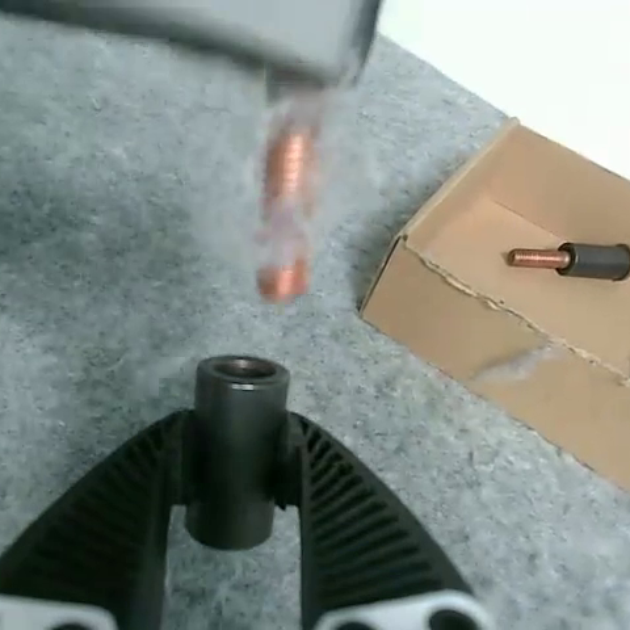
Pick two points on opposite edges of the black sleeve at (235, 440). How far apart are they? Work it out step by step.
Physical size ≈ 3.9 cm
Edge pixels: (232, 550), (238, 356)
Apparent size = sqrt((238 - 232)^2 + (550 - 356)^2) = 194 px
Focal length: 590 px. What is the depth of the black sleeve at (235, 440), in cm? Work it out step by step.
Distance from the camera = focal length * physical size / apparent size = 590 * 3.9 / 194 = 11.9 cm
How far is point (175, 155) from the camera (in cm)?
32.3
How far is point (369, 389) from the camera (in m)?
0.245
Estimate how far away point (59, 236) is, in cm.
26.4
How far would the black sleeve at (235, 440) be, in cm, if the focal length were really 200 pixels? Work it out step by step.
Distance from the camera = focal length * physical size / apparent size = 200 * 3.9 / 194 = 4.0 cm
